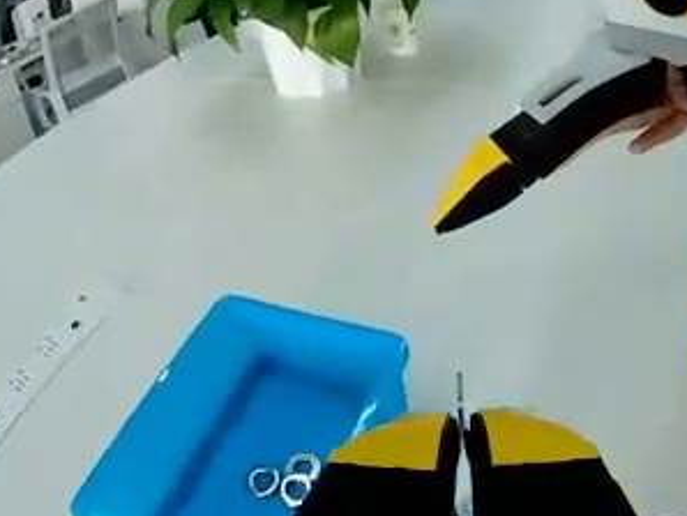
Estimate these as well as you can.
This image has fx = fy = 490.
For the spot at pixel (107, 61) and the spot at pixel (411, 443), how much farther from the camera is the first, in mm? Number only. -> 2075
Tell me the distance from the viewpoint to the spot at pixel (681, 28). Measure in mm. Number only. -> 145
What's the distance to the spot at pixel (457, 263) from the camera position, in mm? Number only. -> 348
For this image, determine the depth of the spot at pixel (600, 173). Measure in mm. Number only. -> 392
